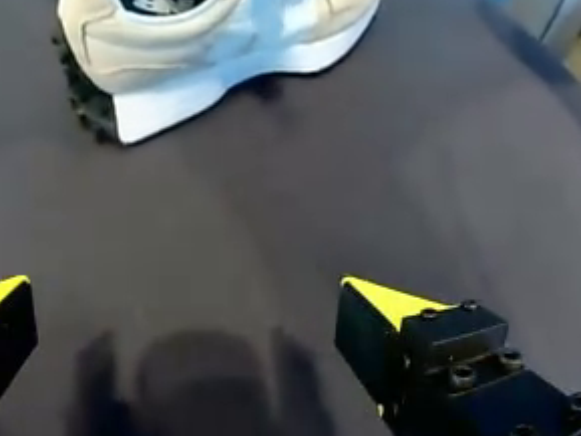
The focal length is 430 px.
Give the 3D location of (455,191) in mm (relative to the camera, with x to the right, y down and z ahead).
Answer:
(119, -13, 290)

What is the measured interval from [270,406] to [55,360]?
11.9cm

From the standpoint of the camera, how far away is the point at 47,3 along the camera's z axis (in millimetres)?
316

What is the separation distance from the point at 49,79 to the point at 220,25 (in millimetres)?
157

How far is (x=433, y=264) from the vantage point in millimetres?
265

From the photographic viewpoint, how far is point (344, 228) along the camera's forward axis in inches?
10.47

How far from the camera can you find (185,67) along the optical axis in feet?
0.791

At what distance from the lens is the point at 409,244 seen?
26.8cm

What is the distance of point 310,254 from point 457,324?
0.174 metres

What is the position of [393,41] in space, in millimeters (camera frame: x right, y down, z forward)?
(97, -150, 348)

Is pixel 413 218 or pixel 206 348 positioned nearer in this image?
pixel 206 348

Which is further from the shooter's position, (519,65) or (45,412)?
(519,65)

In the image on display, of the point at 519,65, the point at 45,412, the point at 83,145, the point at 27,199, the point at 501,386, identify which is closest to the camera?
the point at 501,386

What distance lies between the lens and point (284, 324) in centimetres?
23.5

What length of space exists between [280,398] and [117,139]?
190mm

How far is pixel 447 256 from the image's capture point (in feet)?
0.881

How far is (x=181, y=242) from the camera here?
0.245 meters

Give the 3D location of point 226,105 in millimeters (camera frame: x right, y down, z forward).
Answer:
(-45, -80, 292)

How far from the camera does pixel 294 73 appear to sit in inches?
12.37

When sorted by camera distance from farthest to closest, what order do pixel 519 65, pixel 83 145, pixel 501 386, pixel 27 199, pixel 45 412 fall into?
1. pixel 519 65
2. pixel 83 145
3. pixel 27 199
4. pixel 45 412
5. pixel 501 386

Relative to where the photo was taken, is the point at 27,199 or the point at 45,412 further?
the point at 27,199

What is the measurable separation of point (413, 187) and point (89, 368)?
0.230 meters

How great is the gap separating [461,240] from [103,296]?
0.227m
